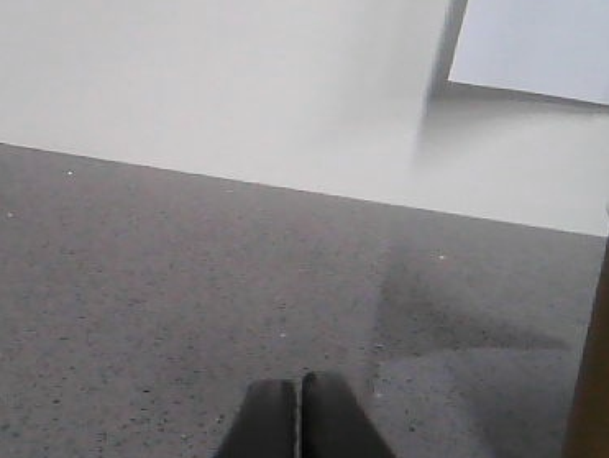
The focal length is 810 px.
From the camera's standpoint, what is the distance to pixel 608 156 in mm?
696

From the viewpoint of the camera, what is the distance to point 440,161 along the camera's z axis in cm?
68.6

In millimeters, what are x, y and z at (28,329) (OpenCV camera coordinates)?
(-127, 46, 372)

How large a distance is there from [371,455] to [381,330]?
34.6 cm

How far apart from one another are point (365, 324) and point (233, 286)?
7.7cm

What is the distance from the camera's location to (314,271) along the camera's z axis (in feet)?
1.643

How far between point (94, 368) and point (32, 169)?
299mm

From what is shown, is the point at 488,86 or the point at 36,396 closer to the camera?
the point at 36,396

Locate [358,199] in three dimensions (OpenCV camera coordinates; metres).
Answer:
(0.045, -0.025, 0.685)

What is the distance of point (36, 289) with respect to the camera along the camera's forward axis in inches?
16.22

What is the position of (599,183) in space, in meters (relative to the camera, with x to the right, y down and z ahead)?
(0.254, -0.040, 0.704)

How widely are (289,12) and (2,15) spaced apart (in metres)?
0.222

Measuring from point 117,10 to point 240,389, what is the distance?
382mm

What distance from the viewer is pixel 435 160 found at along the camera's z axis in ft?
2.249

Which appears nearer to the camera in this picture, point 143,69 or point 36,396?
point 36,396

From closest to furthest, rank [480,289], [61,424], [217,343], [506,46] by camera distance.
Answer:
[61,424] → [217,343] → [480,289] → [506,46]

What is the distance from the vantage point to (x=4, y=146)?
654mm

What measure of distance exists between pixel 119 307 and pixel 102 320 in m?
0.016

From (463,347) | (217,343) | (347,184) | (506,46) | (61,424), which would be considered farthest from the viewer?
(347,184)

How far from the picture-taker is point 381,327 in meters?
0.440

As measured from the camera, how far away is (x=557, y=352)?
44.9cm

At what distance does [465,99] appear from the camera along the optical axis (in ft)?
2.193
